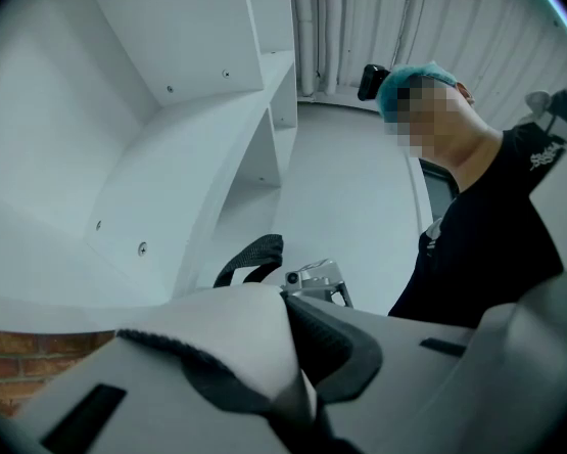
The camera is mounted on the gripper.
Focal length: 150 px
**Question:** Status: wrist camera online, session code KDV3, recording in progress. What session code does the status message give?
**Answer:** The session code is KDV3.

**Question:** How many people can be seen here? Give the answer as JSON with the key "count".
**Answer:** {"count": 1}

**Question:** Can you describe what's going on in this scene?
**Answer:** The view looks up past a pale object with black trim toward white shelving with visible screws. On the right stands someone in a black top and a blue-green head covering, with a dark device at the forehead and the face pixelated. Ridged white panels and pipes run overhead, and a bit of brick shows at the lower left.

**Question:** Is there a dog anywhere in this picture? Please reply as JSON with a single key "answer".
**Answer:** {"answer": "no"}

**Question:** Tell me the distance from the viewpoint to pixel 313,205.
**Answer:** 80.0 cm

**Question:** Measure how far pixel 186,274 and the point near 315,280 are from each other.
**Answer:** 16.3 cm

